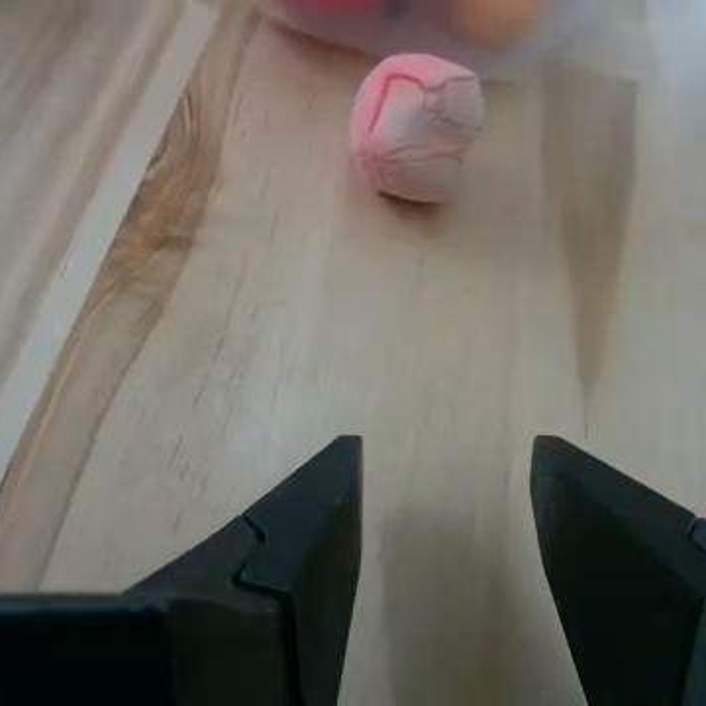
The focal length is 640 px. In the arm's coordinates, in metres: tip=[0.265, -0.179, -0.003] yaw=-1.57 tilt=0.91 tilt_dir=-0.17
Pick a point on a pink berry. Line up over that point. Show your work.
Pink berry: pixel (420, 128)
Spot straight below the gripper: (443, 489)
Error right in the picture ≈ -0.009 m
Error up in the picture ≈ 0.070 m
Picture right, in the arm's axes = (cos(yaw), sin(yaw)) = (cos(-1.57), sin(-1.57)) = (0.001, -1.000)
Picture up, in the arm's axes = (-sin(yaw), cos(yaw)) = (1.000, 0.001)
Move = error right × picture right + error up × picture up = -0.009 × (0.001, -1.000) + 0.070 × (1.000, 0.001) = (0.070, 0.009) m
Target = tip + move = (0.265, -0.179) + (0.070, 0.009) = (0.335, -0.170) m
Length of the move = √(0.070² + 0.009²) = 0.071 m
Already lined up (within 0.02 m)? 0.071 ≥ 0.02, so no
